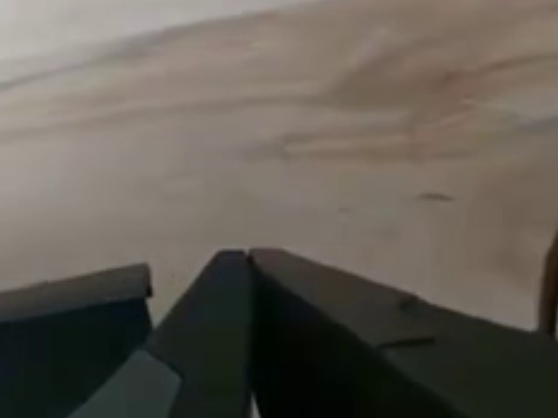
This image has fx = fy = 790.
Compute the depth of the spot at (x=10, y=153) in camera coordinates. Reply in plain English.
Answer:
Close to 12.1 cm.
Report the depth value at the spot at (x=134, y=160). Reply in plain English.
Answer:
Approximately 11.8 cm.
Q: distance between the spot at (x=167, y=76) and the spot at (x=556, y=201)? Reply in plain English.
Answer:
They're about 5.6 cm apart.
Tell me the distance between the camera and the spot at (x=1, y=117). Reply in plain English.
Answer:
I'd say 11.9 cm.
